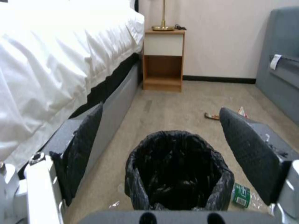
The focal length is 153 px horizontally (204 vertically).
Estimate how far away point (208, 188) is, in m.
0.456
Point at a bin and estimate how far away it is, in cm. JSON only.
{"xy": [179, 171], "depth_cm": 52.3}
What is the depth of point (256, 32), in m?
1.558
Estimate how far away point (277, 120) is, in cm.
114.7
